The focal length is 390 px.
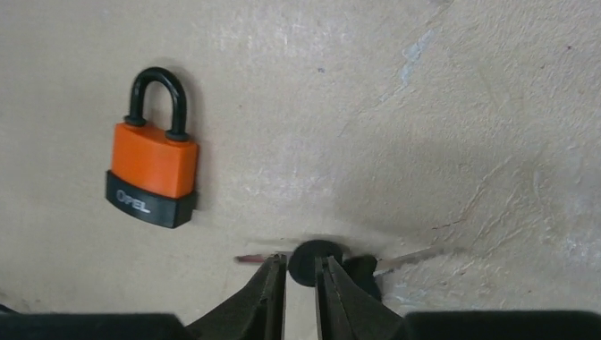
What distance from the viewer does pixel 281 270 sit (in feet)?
0.39

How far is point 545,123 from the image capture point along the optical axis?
0.13 metres

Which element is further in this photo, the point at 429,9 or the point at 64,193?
the point at 64,193

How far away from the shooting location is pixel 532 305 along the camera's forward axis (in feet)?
0.49

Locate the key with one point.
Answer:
(314, 261)

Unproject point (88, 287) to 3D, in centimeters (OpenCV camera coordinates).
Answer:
(-14.8, 8.2, 26.8)

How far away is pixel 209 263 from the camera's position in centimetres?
21.5

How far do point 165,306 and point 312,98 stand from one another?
16.6 centimetres

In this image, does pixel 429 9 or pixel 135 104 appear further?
pixel 135 104

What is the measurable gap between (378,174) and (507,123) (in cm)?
5.1

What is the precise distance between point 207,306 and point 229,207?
70 millimetres

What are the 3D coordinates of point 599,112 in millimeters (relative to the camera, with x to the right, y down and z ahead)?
(98, -19, 125)

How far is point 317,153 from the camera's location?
0.17m

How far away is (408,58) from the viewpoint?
144 mm

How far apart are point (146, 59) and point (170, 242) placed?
100 mm

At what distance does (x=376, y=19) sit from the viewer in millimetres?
145

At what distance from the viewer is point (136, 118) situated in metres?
0.19

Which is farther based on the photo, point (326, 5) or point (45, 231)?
point (45, 231)
